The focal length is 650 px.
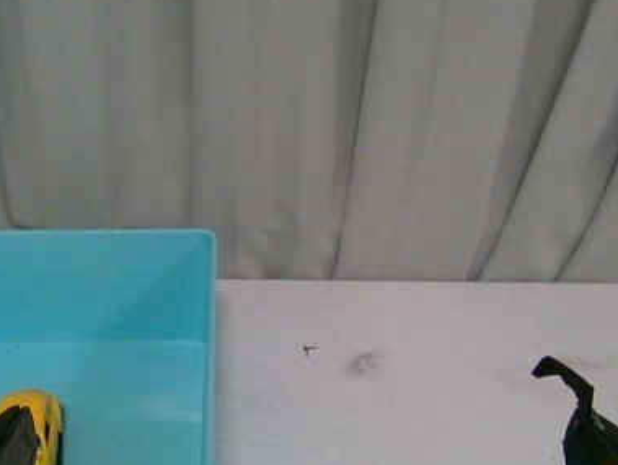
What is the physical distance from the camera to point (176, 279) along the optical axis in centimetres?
46.1

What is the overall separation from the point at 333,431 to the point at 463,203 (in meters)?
0.209

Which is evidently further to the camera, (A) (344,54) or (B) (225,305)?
(B) (225,305)

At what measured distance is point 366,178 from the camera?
1.700 ft

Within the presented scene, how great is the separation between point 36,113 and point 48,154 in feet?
0.106

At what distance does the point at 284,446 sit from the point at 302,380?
72mm

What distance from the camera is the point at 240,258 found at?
54.4 cm

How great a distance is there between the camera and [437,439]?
0.457 metres

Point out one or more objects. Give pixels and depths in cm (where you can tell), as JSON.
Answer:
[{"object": "yellow beetle toy", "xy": [36, 451]}, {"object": "teal bin", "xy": [209, 413], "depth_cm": 32.9}]

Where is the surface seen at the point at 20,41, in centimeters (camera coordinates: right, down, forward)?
(-19.6, -13.0, 42.9)

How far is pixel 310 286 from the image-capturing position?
62.6 centimetres

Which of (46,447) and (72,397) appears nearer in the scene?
(46,447)

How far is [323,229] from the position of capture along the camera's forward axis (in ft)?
1.770

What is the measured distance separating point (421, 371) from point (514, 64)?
0.237m

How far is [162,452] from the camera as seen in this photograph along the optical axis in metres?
0.413

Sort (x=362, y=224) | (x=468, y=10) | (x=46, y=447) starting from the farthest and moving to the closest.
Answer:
(x=362, y=224) > (x=468, y=10) > (x=46, y=447)

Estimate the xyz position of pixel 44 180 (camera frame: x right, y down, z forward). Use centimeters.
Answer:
(-20.4, -4.1, 48.4)

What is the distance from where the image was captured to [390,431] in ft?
1.510
